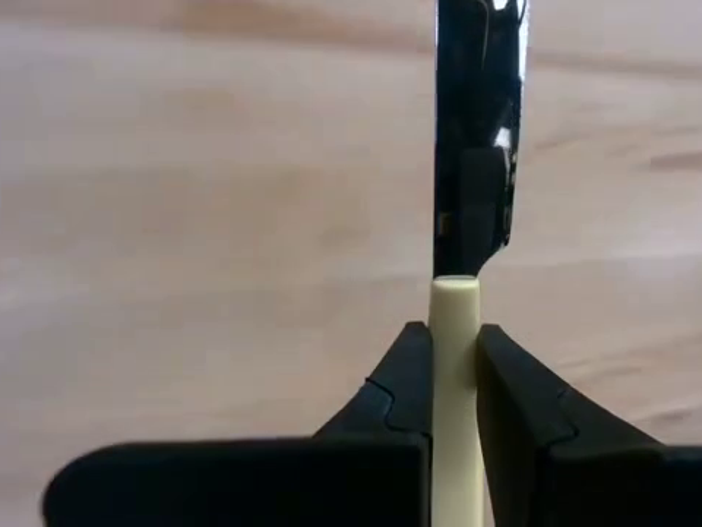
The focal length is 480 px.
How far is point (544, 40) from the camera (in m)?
0.203
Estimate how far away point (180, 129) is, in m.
0.163
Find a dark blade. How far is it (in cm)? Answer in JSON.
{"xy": [480, 24], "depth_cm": 8.6}
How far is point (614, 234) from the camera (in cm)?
23.1
